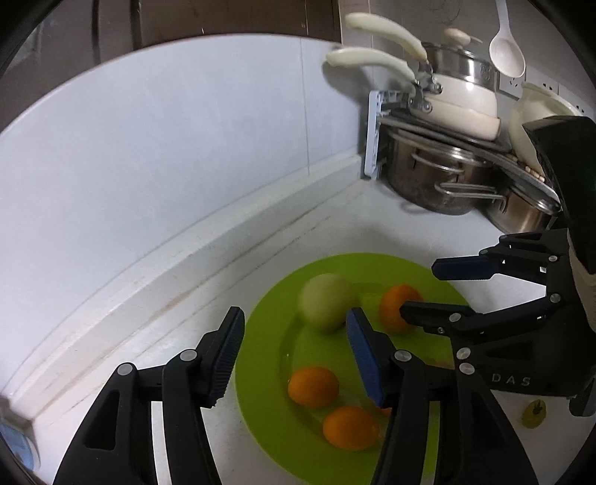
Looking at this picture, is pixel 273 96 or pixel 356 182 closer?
pixel 273 96

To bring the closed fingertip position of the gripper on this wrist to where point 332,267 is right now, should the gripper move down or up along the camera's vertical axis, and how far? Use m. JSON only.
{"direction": "up", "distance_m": 0.020}

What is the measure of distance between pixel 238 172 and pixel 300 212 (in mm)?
116

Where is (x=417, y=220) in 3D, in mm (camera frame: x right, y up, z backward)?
(183, 49, -309)

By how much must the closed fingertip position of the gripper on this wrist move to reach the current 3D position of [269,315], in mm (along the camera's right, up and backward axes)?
(-23, -20, -63)

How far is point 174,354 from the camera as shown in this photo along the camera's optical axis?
0.18 meters

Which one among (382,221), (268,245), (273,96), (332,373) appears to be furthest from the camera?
(382,221)

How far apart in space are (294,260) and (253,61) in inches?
9.05

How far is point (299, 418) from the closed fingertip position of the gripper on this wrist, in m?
0.09

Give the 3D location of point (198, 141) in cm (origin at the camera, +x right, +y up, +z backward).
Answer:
(-9.2, 10.5, -18.4)

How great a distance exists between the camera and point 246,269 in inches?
10.28

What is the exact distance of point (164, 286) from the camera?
212mm

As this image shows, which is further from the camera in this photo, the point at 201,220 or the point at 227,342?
the point at 201,220

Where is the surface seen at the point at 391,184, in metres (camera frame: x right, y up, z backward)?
(0.172, 0.123, -0.375)

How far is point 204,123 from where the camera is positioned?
0.585 ft

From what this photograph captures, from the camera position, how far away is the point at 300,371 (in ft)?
0.48

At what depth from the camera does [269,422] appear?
128 mm

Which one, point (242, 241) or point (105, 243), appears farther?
point (242, 241)

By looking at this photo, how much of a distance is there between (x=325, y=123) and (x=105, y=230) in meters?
0.31

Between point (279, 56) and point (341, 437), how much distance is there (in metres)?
0.35

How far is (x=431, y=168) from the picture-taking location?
0.895ft

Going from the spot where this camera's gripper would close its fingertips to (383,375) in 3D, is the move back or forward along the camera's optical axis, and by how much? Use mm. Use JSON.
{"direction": "back", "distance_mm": 62}

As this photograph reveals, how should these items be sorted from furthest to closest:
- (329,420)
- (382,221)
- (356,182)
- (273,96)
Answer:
(356,182) → (382,221) → (273,96) → (329,420)

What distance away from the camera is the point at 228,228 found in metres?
0.25

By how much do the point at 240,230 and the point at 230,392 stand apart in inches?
6.82

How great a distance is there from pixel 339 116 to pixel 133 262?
1.115 feet

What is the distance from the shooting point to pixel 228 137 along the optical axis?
0.672 feet
